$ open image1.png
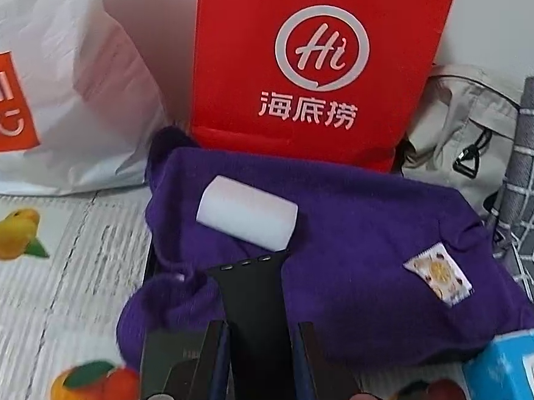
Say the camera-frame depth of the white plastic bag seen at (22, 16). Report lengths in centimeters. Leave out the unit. 18.3
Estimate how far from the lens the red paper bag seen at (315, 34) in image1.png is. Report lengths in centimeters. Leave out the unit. 29.0
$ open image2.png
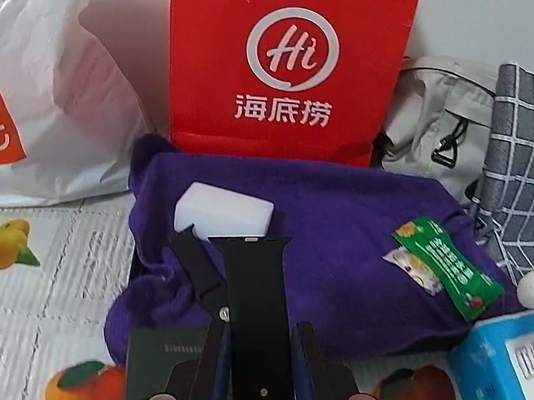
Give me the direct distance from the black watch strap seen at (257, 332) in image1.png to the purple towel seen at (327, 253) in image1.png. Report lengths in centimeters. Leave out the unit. 23.2
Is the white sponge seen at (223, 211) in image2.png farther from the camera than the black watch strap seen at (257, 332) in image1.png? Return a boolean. true
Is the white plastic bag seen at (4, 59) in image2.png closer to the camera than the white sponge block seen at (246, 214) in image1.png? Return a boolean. true
